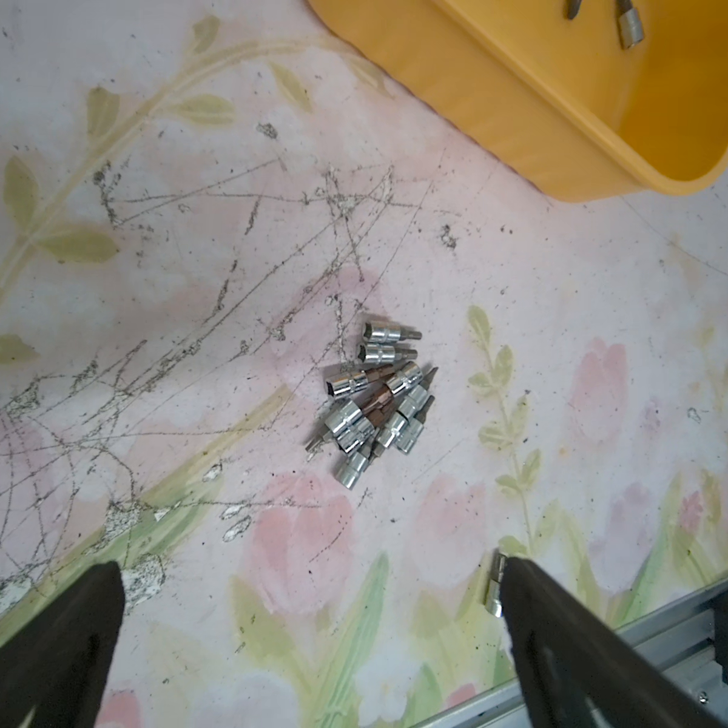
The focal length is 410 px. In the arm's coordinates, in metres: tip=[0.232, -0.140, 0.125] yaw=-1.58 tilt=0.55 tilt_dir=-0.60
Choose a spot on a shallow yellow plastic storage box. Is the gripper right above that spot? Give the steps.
Shallow yellow plastic storage box: at (653, 112)
Spot straight below the gripper: (239, 462)
Error right in the picture ≈ 0.243 m
Error up in the picture ≈ 0.182 m
Picture right, in the arm's axes = (cos(yaw), sin(yaw)) = (cos(-1.58), sin(-1.58)) = (-0.009, -1.000)
Picture up, in the arm's axes = (-sin(yaw), cos(yaw)) = (1.000, -0.009)
Move = error right · picture right + error up · picture up = 0.243 · (-0.009, -1.000) + 0.182 · (1.000, -0.009) = (0.180, -0.245) m
New position = tip + move = (0.232, -0.140) + (0.180, -0.245) = (0.412, -0.385) m
Length of the move = √(0.180² + (-0.245)²) = 0.304 m
Lined up (within 0.02 m)? 0.304 ≥ 0.02, so no
